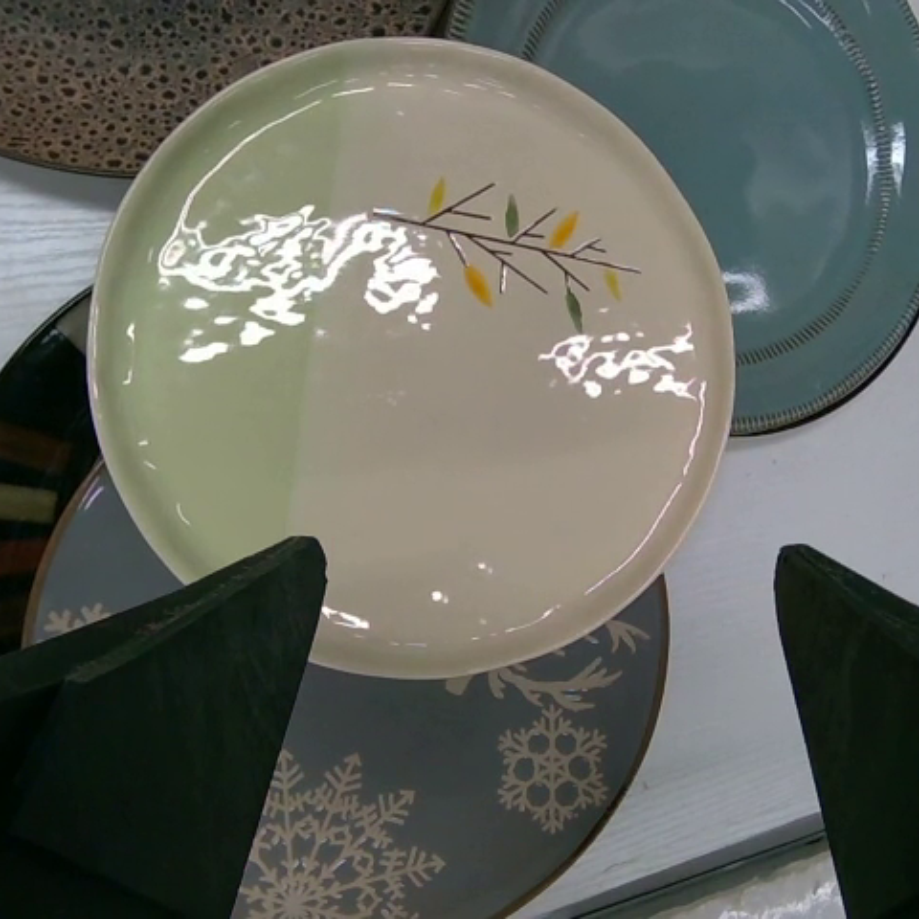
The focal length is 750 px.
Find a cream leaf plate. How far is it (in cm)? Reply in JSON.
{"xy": [412, 311], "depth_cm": 24.8}
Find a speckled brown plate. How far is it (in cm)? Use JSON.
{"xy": [79, 85], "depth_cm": 24.3}
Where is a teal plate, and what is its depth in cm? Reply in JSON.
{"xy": [791, 113], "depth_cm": 31.3}
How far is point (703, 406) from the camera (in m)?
0.273
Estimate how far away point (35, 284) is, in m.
0.252
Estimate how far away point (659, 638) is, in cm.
28.4
